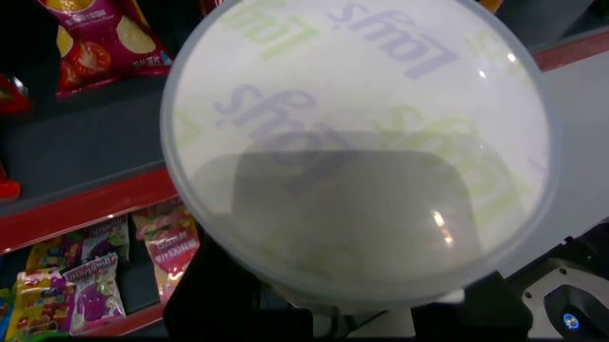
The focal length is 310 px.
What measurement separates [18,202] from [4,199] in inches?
0.63

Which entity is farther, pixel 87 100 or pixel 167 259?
pixel 167 259

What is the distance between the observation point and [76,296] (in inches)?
24.93

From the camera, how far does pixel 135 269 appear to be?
2.249 ft

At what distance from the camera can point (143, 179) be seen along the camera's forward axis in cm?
33.9

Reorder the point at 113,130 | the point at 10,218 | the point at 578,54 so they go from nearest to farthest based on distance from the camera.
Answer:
the point at 10,218 → the point at 113,130 → the point at 578,54

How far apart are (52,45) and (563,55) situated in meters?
0.832

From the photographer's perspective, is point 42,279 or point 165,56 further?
point 42,279

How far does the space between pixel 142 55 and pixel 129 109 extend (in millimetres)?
82

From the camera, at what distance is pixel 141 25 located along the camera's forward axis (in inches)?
17.17

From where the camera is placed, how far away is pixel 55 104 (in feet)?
1.389

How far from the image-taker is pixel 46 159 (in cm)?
36.3

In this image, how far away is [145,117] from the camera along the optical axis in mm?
403

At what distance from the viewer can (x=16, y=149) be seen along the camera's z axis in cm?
37.4

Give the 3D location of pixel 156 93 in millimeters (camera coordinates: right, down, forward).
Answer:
(-209, -115, 434)

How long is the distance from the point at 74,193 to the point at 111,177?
0.041m

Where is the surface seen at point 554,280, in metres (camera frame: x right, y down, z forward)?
(0.284, 0.121, 0.352)

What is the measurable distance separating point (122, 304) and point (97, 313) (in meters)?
0.047

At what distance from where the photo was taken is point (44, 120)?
40.6cm

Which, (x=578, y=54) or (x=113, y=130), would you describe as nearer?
(x=113, y=130)

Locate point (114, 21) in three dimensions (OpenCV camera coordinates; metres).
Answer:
(-0.248, -0.200, 0.400)

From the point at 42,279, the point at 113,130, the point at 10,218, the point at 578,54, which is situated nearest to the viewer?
the point at 10,218

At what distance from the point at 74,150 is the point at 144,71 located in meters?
0.151
